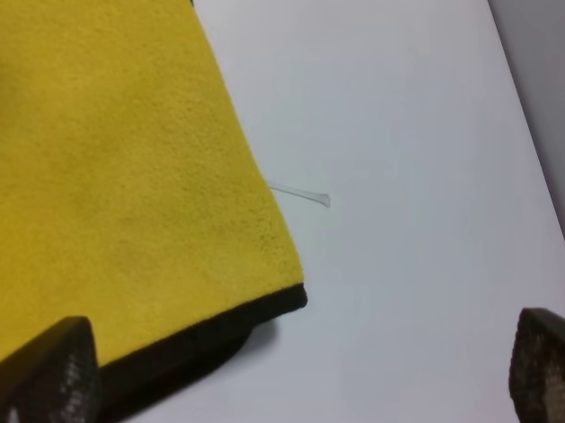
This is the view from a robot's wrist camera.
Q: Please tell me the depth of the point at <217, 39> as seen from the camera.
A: Looks like 0.253 m.
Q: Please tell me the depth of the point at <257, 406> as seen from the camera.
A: Looks like 0.225 m.
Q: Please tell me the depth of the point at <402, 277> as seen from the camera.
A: Looks like 0.286 m.
